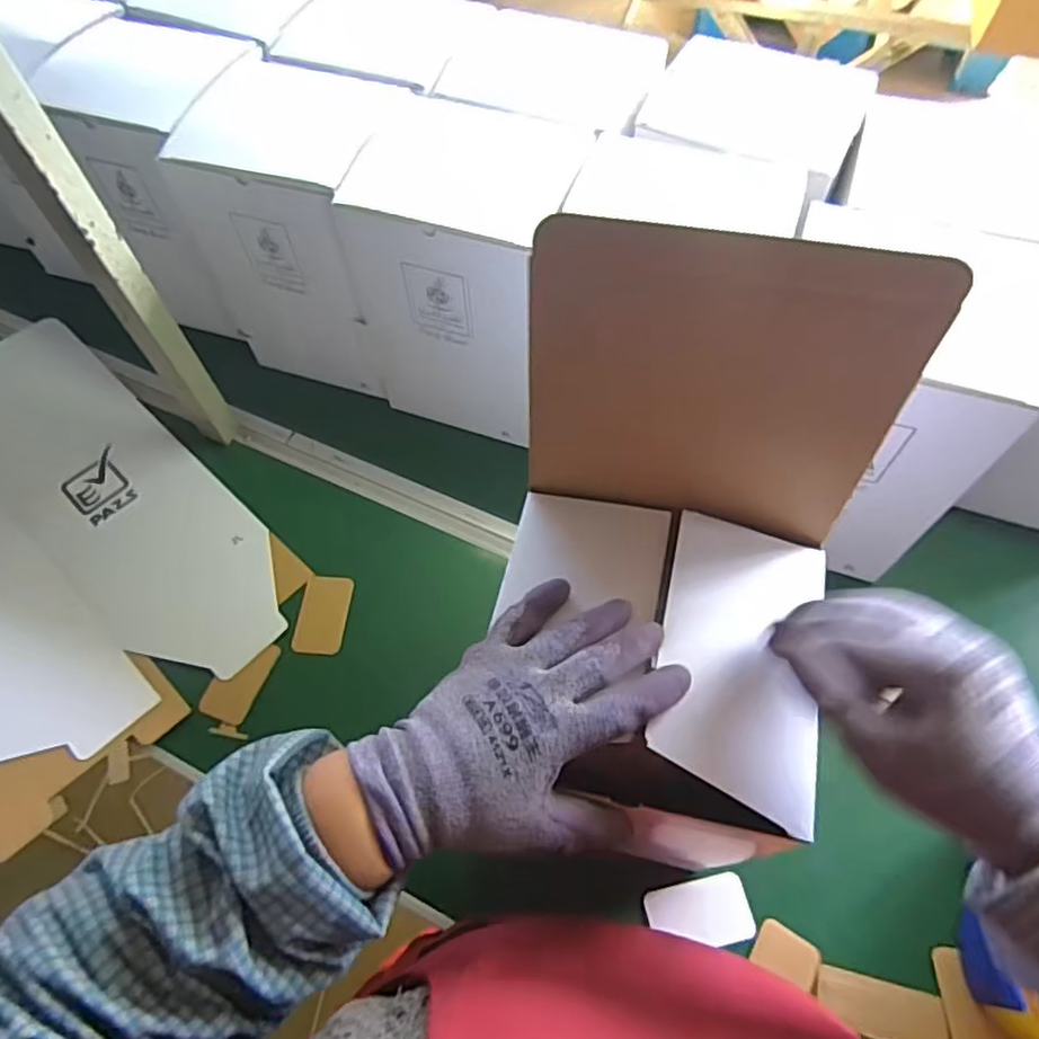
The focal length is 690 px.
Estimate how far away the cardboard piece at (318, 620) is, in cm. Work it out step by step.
Edge pixels: (330, 576), (312, 655)
Actual size ≈ 8.6 cm
Size in pixels = √((330 − 312)² + (655 − 576)²) = 81 px
Depth = focal length × actual size / size in pixels = 690 × 8.6 / 81 = 73.3 cm
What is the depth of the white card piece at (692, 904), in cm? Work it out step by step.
Edge pixels: (649, 927), (748, 900)
Actual size ≈ 8.6 cm
Size in pixels = √((748 − 649)² + (927 − 900)²) = 103 px
Depth = focal length × actual size / size in pixels = 690 × 8.6 / 103 = 57.6 cm
